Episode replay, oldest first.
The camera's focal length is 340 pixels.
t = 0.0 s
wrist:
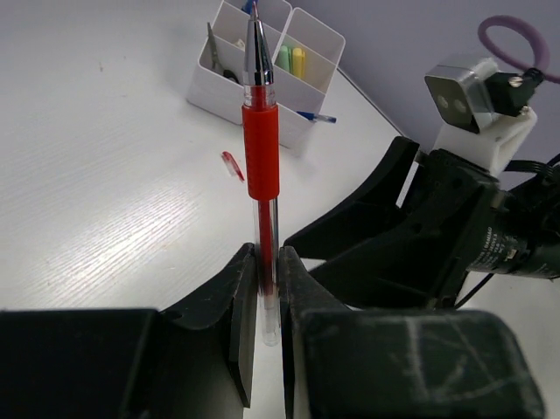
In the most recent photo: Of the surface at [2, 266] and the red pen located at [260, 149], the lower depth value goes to the red pen located at [260, 149].
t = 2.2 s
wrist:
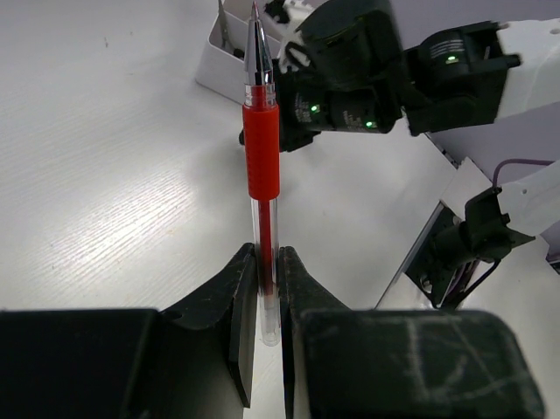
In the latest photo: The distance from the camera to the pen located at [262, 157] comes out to 10.1 cm.
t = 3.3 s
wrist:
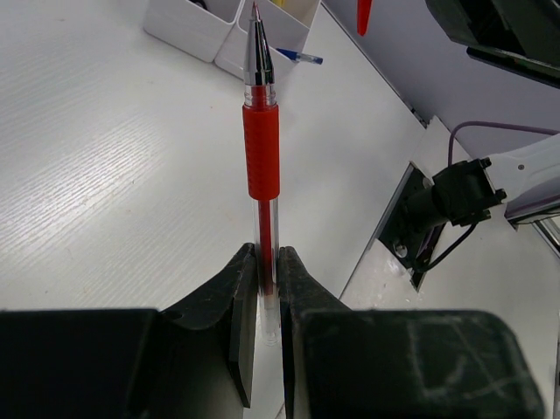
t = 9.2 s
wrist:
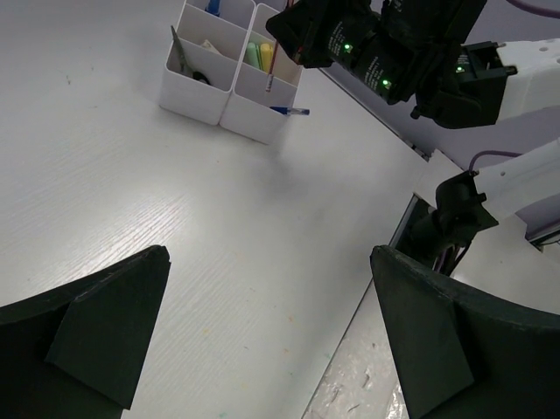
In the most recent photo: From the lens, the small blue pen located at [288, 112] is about 50.6 cm away.
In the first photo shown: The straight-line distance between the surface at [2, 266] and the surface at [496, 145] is 40.8 cm.
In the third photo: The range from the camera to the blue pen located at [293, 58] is 44.0 cm.
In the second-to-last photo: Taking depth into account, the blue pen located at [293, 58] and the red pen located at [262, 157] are 38.7 cm apart.
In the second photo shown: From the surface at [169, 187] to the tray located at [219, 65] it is 18.3 cm.
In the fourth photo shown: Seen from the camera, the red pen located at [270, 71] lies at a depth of 51.5 cm.
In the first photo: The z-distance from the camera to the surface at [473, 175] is 18.8 cm.
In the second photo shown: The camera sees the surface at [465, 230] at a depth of 51.6 cm.
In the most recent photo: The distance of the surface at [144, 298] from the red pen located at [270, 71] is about 46.3 cm.
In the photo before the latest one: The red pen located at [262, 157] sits 10.1 cm from the camera.
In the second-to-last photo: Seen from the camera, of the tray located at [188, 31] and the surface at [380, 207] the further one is the surface at [380, 207].
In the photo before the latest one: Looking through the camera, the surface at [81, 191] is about 31.6 cm away.
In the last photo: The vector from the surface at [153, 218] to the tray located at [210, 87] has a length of 19.4 cm.
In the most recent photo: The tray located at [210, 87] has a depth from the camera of 46.7 cm.
